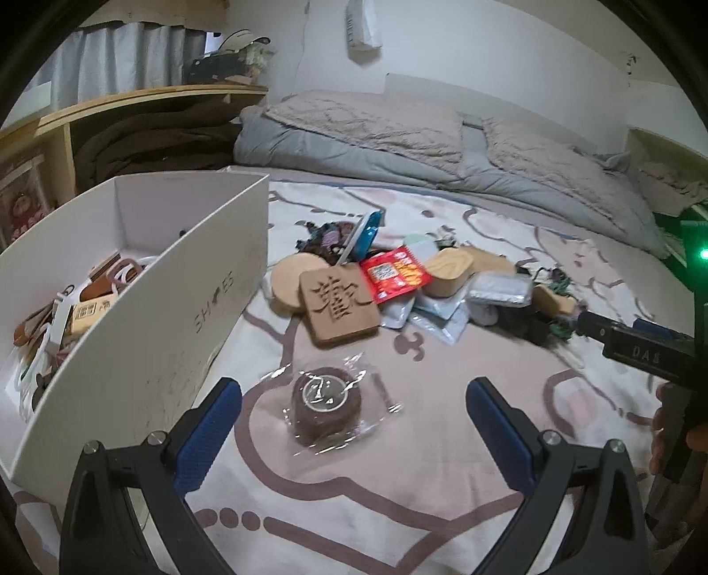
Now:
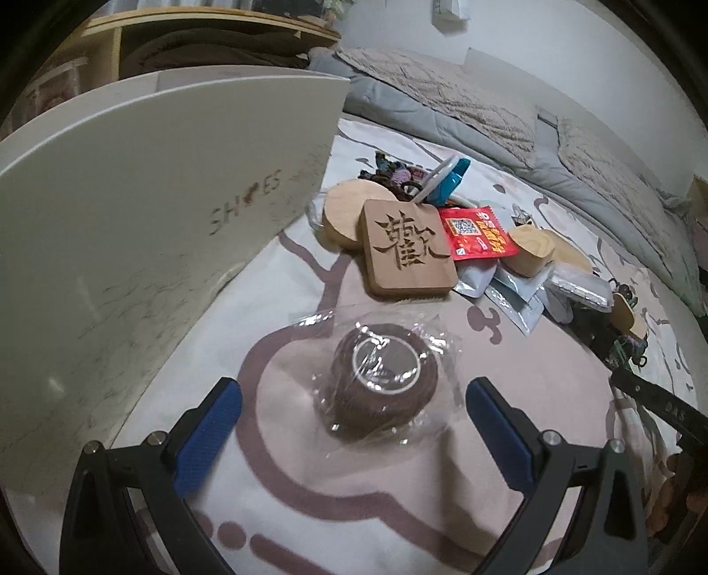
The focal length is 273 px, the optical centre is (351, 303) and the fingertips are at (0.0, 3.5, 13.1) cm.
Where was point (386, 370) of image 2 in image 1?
[323, 397]
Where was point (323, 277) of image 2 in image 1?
[281, 340]
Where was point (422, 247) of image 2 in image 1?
[349, 300]
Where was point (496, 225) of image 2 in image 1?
[412, 260]
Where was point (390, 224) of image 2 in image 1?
[321, 288]
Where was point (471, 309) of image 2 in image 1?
[397, 338]
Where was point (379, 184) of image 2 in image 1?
[311, 253]
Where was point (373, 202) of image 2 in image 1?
[306, 274]
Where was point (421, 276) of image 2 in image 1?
[351, 323]
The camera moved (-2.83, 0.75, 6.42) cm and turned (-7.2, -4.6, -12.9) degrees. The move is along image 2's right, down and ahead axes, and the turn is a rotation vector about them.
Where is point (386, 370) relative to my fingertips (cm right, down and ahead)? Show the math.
Match in image 1: (323, 397)
Lens distortion: too large to triangulate
Depth by eye ~ 10.8 cm
Right of the camera = (x - centre x) * depth / focal length = (386 - 351) * 10.8 / 273 = 1.4 cm
Down from the camera = (y - centre y) * depth / focal length = (370 - 303) * 10.8 / 273 = 2.7 cm
From the fingertips = (right, down, depth) - fingertips = (1.4, 2.7, 10.8) - (0.0, 3.5, 13.1) = (1.4, -0.8, -2.3) cm
Between the fingers? maybe
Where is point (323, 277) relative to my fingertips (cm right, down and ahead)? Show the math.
Match in image 1: (281, 340)
Lens distortion: too large to triangulate
Depth by eye ~ 17.8 cm
Right of the camera = (x - centre x) * depth / focal length = (323 - 351) * 17.8 / 273 = -1.8 cm
Down from the camera = (y - centre y) * depth / focal length = (277 - 303) * 17.8 / 273 = -1.7 cm
From the fingertips = (right, down, depth) - fingertips = (-1.8, -1.7, 17.8) - (0.0, 3.5, 13.1) = (-1.8, -5.2, 4.7) cm
Between the fingers? no
